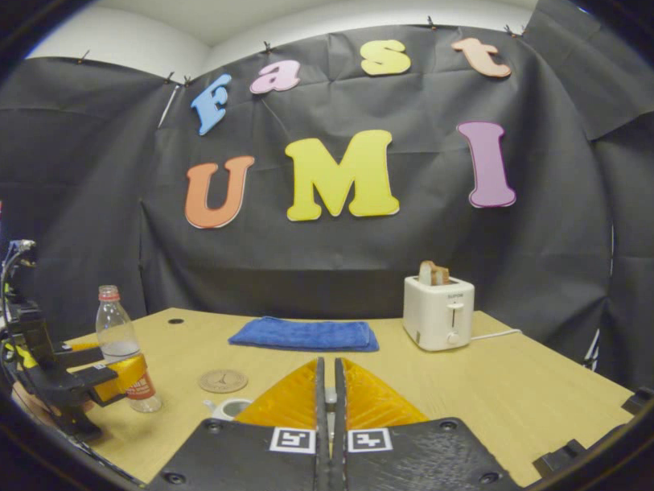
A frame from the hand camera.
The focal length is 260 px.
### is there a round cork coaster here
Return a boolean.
true

